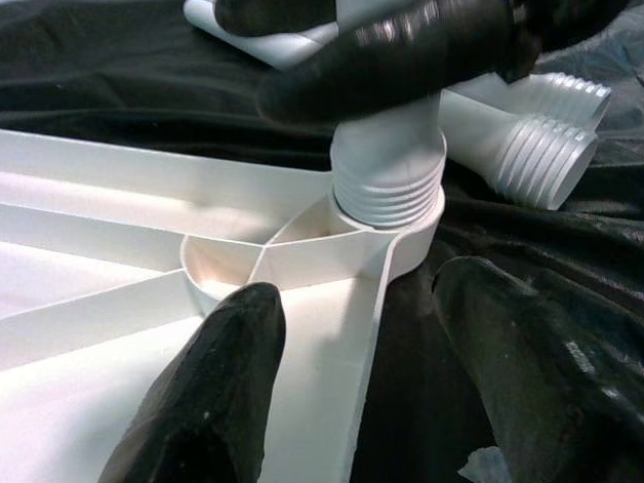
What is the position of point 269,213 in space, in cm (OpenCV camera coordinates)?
(-2.8, -1.5, 22.0)

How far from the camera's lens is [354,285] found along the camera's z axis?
18.3 centimetres

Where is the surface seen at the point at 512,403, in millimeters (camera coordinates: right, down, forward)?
(33, 28, 72)

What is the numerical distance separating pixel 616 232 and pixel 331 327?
6.03 inches

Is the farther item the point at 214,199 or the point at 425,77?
the point at 214,199

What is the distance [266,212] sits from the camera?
221mm

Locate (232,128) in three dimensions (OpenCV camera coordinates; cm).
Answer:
(-5.7, -7.1, 26.5)

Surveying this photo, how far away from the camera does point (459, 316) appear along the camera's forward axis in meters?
0.094

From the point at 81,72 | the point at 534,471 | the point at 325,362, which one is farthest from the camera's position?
the point at 81,72

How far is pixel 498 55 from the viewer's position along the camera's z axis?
10.1 centimetres

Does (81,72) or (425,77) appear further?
(81,72)

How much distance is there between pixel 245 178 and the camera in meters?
0.214

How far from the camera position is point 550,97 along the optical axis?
0.219 m

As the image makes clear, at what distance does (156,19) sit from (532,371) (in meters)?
0.435

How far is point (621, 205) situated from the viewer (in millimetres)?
226

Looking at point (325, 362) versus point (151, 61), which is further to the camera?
point (151, 61)

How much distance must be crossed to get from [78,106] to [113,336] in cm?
19.5

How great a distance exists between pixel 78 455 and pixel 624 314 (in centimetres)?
23.0

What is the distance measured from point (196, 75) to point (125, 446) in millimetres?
303

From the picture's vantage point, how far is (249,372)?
71 mm

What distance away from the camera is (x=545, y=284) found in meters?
0.202

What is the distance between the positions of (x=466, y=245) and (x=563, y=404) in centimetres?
16.5

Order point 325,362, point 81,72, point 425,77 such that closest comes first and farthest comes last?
point 425,77
point 325,362
point 81,72
